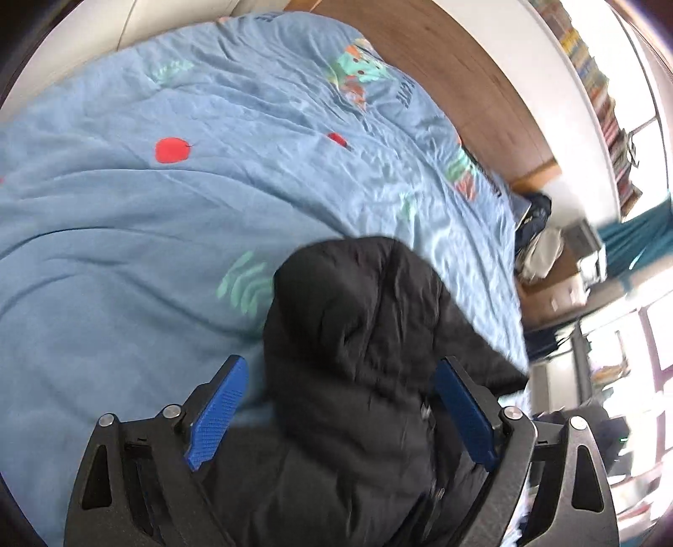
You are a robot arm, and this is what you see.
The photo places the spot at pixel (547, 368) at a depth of 1.379 m.
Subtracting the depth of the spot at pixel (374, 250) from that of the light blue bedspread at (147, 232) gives -0.098 m.
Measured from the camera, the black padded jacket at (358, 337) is 0.176 m away.
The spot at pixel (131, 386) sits 0.131 m from the camera.
